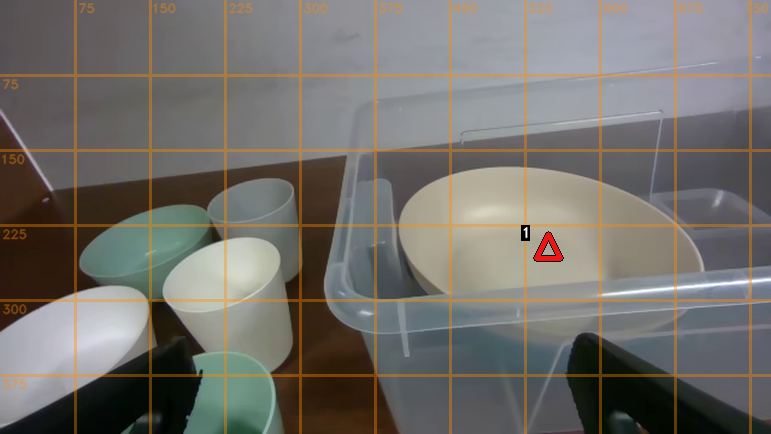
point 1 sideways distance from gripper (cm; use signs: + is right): +13.7
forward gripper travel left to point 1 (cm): 21.6
